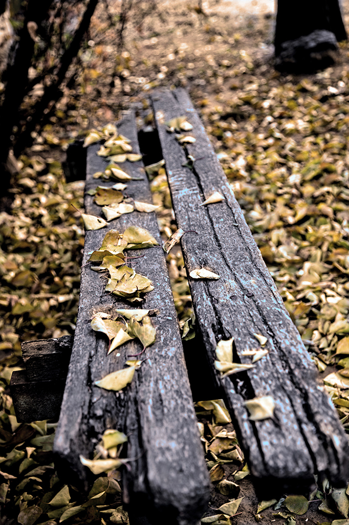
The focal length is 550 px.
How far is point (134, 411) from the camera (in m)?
0.711
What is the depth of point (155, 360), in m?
0.761
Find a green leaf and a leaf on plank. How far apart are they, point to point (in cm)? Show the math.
Green leaf: pixel (116, 379), depth ≈ 74.1 cm
Leaf on plank: pixel (101, 464), depth ≈ 66.6 cm
Offset in the image plane ≈ 8.7 cm
Depth offset = 74.1 - 66.6 = 7.5 cm
Distance = √(offset in the image plane² + depth offset²) = √(8.7² + 7.5²) = 11.5 cm
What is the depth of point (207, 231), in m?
1.002
